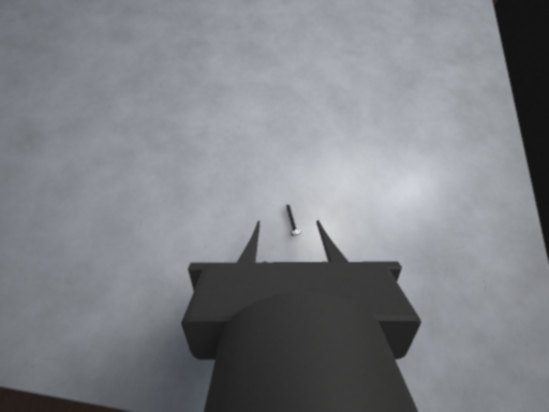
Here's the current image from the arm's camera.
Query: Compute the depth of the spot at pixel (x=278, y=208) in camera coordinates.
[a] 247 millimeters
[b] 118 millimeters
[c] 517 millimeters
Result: [a]
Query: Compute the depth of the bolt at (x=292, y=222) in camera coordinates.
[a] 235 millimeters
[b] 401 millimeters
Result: [a]
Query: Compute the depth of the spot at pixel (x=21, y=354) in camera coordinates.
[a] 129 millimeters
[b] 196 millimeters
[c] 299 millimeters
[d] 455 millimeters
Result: [b]
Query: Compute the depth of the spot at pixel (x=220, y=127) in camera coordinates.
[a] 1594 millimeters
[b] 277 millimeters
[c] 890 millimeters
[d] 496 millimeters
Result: [b]
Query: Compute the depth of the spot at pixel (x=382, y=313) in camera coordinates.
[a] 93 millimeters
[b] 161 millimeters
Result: [a]
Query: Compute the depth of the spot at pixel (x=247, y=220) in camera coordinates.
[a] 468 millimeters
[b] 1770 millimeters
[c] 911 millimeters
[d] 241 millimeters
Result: [d]
